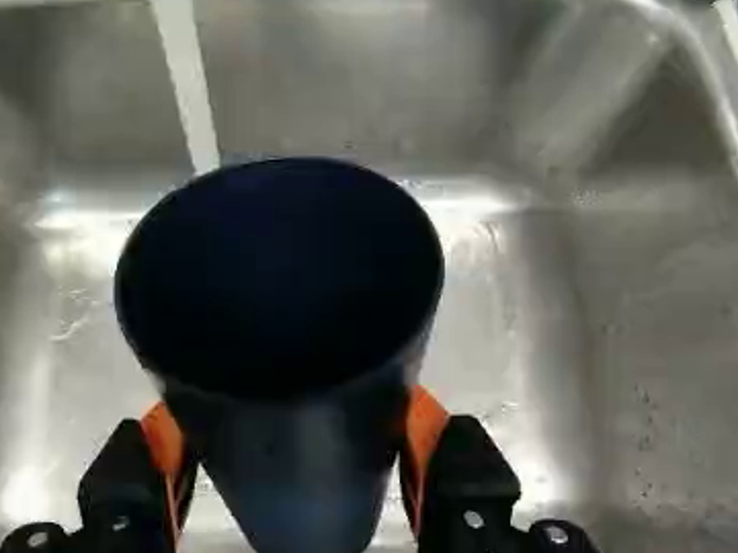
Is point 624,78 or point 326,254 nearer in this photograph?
point 326,254

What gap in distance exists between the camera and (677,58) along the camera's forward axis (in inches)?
13.36

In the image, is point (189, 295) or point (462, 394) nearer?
point (189, 295)

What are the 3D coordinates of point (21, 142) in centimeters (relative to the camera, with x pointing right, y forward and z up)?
(-28.5, 36.9, 11.1)

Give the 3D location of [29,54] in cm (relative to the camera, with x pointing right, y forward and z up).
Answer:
(-23.4, 31.5, 15.5)

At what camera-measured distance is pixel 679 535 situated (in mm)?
323

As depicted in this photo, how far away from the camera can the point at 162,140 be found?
0.40 meters

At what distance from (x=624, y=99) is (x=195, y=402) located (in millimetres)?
376

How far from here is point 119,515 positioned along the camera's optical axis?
109 millimetres

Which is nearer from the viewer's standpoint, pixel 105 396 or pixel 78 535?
pixel 78 535

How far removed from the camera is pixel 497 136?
44.4cm

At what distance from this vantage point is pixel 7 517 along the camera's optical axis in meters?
0.34

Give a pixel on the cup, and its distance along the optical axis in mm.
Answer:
(283, 310), 177 mm

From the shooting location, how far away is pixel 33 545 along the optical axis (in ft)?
0.33

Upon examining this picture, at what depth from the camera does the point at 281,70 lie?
0.36 meters

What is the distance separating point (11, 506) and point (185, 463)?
327mm

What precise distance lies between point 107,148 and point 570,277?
0.41 meters

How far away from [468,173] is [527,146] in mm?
55
